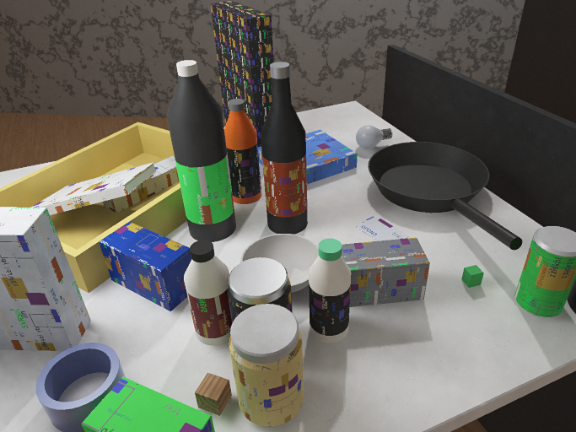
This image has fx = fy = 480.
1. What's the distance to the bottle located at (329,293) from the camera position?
approx. 61.0 centimeters
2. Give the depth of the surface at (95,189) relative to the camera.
approx. 85.8 centimeters
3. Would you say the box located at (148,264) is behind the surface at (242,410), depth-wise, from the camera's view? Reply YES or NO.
YES
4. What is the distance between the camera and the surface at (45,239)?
approx. 59.9 centimeters
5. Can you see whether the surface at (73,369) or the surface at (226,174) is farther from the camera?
the surface at (226,174)
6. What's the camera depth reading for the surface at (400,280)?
approx. 69.6 centimeters
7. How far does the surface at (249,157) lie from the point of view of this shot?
approx. 90.5 centimeters
